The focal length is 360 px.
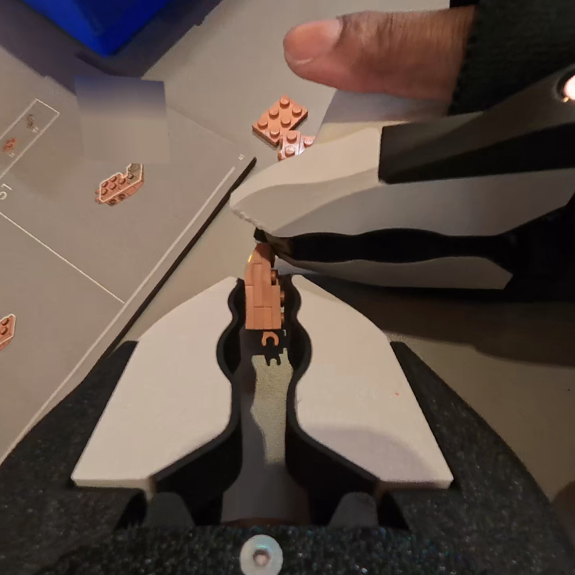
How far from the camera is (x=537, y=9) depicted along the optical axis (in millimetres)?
82

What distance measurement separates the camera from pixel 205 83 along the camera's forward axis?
0.648 feet

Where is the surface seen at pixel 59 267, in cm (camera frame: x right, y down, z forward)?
(-10.7, -0.9, 16.4)

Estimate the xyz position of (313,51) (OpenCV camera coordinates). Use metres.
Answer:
(0.006, -0.063, 0.103)

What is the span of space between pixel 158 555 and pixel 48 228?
0.561 ft

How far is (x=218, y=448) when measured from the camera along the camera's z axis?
2.59 inches

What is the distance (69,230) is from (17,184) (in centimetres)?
4.1

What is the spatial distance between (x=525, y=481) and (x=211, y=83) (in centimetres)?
21.0

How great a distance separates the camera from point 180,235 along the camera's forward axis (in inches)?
6.63

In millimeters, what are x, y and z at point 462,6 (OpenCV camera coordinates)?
(44, -71, 101)

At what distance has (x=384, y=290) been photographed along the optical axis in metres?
0.161

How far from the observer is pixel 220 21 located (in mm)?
210

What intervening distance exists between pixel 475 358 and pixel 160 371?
0.416 ft

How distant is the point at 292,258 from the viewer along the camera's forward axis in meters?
0.139

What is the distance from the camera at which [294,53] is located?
10.6 centimetres

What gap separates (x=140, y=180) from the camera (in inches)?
7.00
